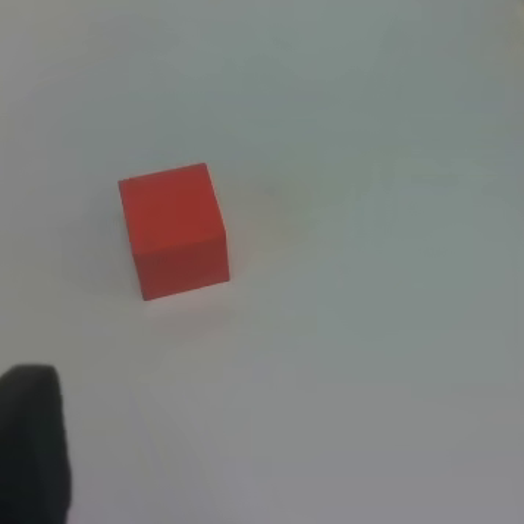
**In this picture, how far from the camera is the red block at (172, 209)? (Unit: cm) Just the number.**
38.6

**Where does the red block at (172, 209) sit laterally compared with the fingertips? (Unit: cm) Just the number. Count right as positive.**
-6.8

